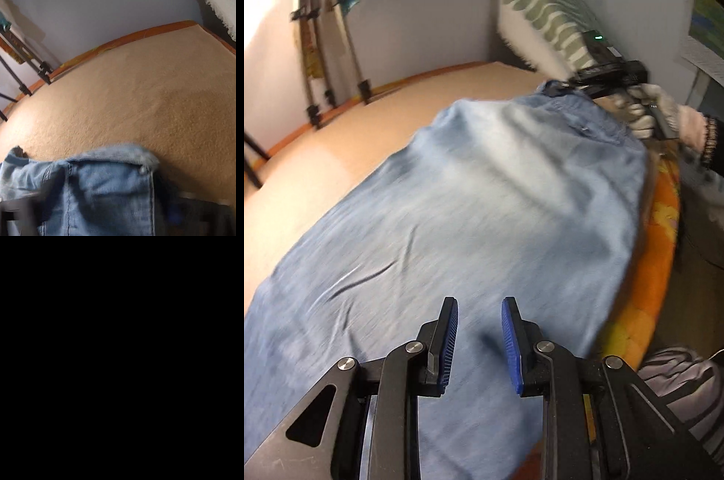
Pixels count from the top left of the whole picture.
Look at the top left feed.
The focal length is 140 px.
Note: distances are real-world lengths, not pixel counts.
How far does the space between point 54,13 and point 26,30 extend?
0.12m

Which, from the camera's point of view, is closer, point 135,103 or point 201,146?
point 201,146

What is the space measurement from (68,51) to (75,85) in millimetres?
196

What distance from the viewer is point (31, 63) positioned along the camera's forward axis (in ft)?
1.06

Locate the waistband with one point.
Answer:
(105, 176)

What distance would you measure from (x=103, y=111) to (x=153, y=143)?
89 millimetres

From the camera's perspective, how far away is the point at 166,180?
0.271 feet

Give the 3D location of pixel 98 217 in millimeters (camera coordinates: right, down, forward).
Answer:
(-15, 82, 93)

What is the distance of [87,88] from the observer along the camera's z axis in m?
0.26

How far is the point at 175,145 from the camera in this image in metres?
0.13

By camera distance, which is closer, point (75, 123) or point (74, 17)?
point (75, 123)

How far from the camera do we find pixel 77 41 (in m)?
0.37

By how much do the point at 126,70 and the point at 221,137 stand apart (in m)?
0.19

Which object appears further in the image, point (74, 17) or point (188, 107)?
point (74, 17)

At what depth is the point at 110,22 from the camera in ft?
1.08

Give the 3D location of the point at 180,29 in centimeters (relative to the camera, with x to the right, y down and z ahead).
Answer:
(15.4, -21.3, 26.2)

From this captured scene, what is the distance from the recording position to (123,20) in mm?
326

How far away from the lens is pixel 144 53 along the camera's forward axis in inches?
9.76
